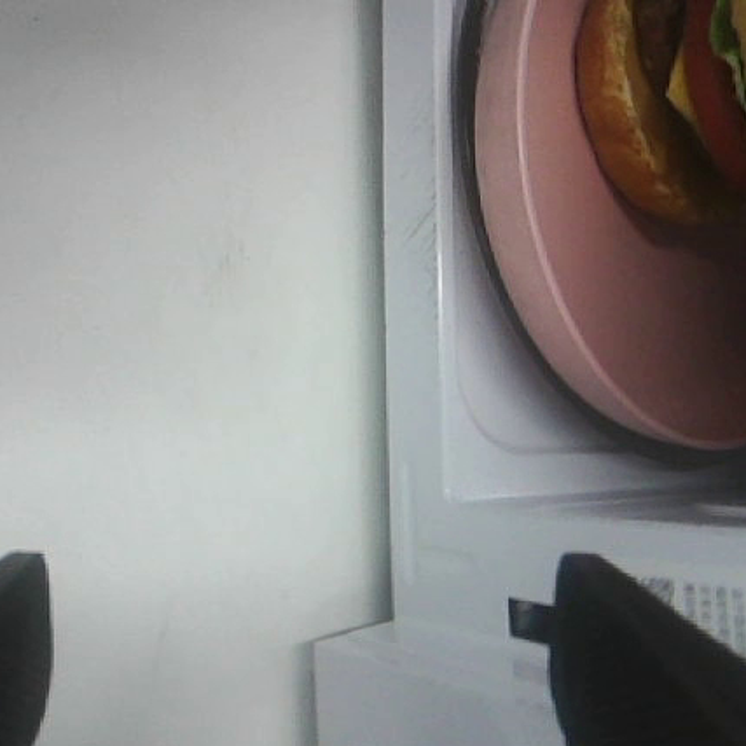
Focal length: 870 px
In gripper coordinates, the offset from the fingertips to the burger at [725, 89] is thirteen centimetres right, six centimetres up and eighteen centimetres forward.
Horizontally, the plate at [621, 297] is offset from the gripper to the right.
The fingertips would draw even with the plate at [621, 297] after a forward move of twenty-one centimetres.
